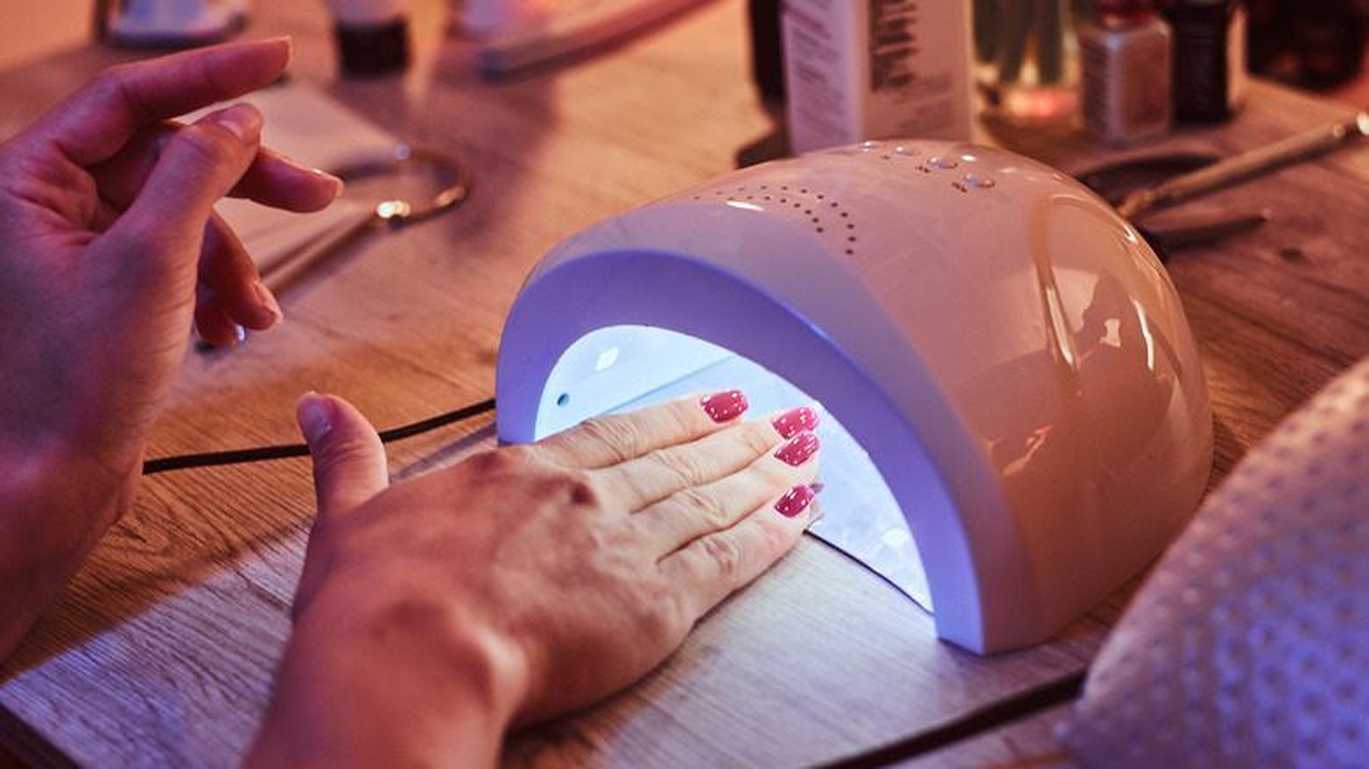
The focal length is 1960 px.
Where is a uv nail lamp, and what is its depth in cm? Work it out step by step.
Pixel: (903, 364)
Edge pixels: (550, 253), (1208, 464)
Size in the image = √((1208 - 550)² + (464 - 253)²) = 691 px
True size ≈ 21.0 cm
Distance = focal length · true size / size in the image = 1960 · 21.0 / 691 = 59.6 cm
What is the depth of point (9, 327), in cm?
63.7
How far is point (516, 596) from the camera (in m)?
0.573
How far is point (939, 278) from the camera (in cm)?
58.4
